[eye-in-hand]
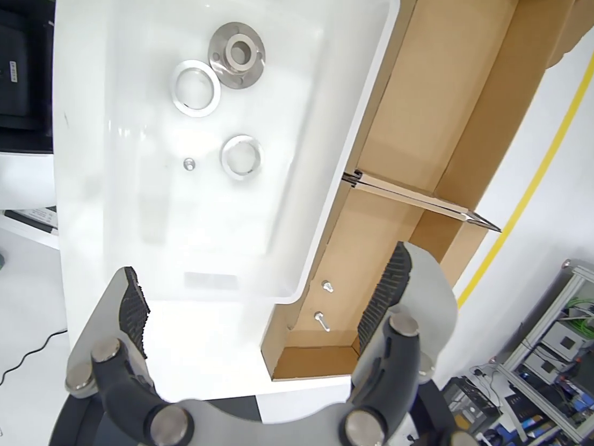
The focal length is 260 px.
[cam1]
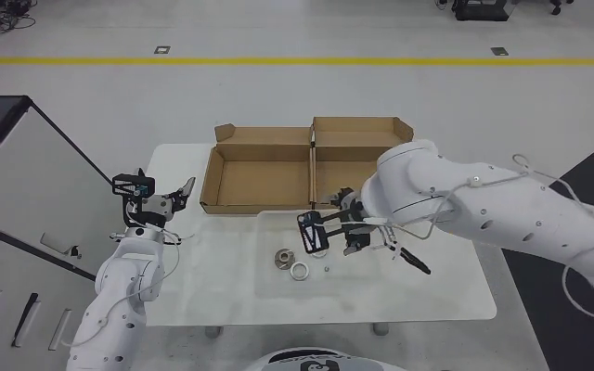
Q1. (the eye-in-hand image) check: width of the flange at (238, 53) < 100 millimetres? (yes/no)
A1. Yes

